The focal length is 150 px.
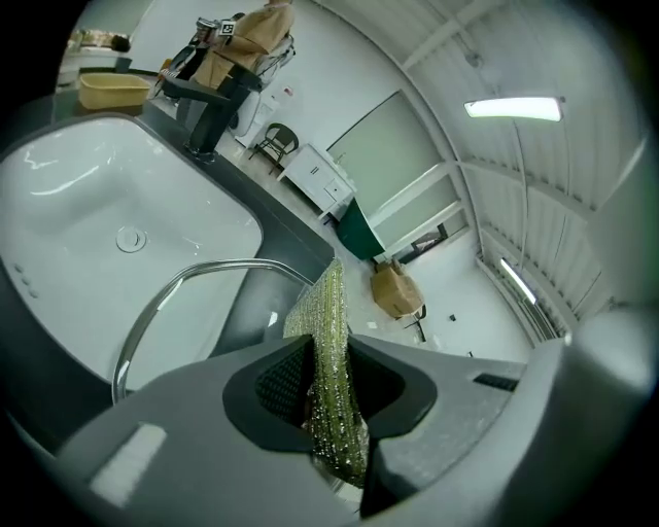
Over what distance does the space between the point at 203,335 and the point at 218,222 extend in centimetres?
16.1

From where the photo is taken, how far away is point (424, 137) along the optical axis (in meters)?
2.17

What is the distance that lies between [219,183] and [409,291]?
2.99 m

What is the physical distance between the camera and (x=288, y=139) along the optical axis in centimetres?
208.5

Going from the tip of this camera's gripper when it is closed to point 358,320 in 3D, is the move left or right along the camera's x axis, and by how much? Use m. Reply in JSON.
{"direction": "right", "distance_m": 0.377}

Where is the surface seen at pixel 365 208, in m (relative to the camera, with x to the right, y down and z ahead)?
(0.793, -1.091, 3.142)

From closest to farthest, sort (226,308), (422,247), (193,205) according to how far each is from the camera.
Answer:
(226,308), (193,205), (422,247)

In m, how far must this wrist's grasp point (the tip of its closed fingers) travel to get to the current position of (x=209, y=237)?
0.20

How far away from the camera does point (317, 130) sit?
7.135ft

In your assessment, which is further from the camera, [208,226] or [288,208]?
[288,208]

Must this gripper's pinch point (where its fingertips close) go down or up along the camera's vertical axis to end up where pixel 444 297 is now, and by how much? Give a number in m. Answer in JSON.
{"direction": "down", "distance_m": 1.094}

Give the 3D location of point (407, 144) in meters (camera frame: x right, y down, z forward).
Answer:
(1.479, -2.143, 2.301)

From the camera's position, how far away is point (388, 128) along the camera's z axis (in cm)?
214.5

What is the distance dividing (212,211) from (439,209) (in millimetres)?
4085

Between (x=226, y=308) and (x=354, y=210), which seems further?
(x=354, y=210)

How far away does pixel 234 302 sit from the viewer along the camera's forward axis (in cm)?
15.3

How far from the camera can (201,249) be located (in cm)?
16.3

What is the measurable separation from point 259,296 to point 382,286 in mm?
2657

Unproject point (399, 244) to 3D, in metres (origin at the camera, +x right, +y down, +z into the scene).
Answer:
(1.723, -0.374, 3.535)

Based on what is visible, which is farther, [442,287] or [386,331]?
[442,287]

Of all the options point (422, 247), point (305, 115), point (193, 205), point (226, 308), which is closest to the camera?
point (226, 308)

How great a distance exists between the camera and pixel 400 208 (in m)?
3.06

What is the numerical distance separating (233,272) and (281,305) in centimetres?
7.5

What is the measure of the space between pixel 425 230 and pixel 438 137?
6.548ft

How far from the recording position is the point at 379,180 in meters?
2.77

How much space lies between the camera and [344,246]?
9.283 ft

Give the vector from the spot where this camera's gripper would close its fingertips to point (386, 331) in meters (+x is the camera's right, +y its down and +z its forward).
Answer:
(0.933, 1.095, 2.143)
